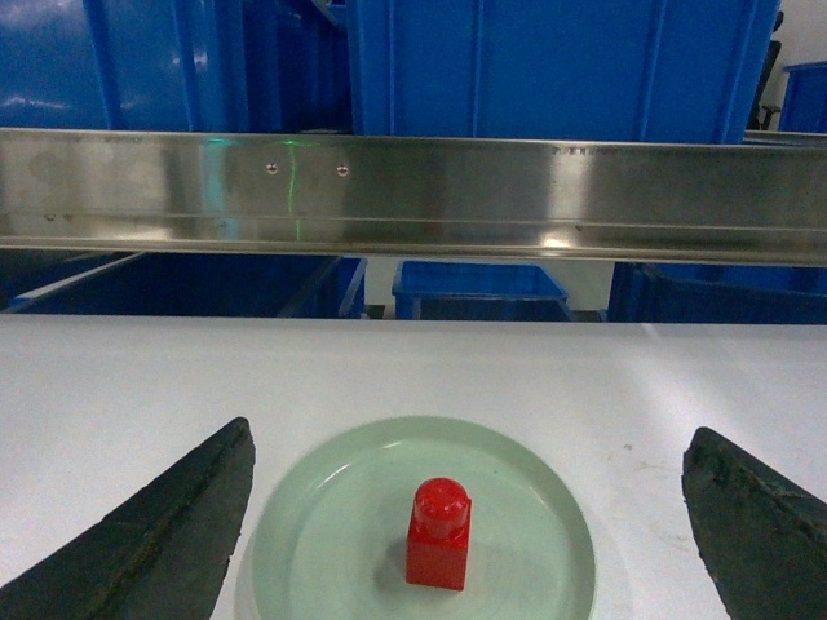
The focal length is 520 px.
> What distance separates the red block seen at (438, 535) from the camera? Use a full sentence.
From the lens, the red block seen at (438, 535) is about 0.261 m away.
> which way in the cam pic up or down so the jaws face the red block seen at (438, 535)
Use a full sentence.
In this camera frame, the fingers aim at the red block seen at (438, 535) once they move down.
